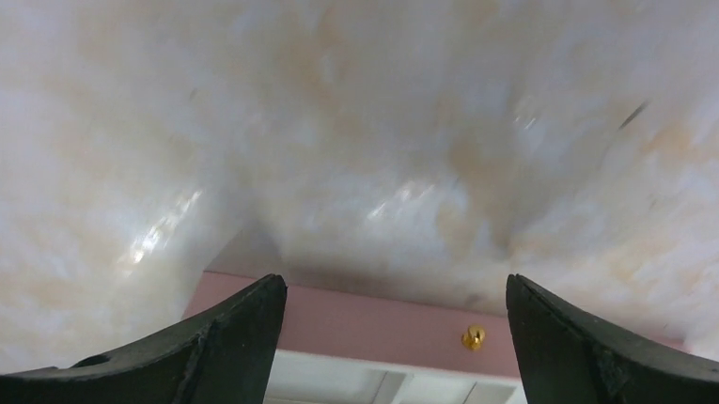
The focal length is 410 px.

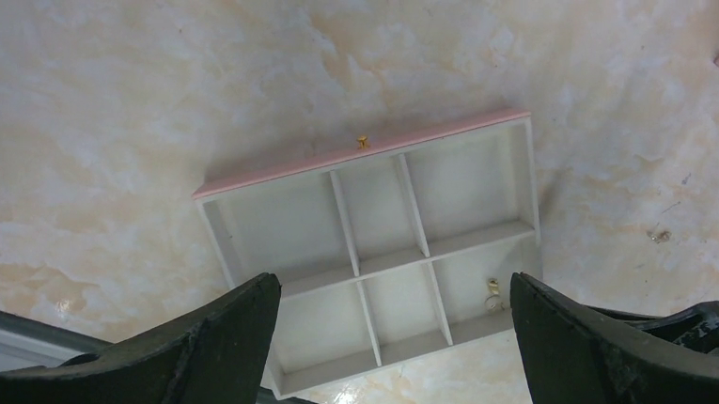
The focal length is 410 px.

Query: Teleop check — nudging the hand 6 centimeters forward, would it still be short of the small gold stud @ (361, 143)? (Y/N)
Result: Y
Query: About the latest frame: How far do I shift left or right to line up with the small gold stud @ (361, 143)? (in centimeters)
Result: 2.0 centimeters left
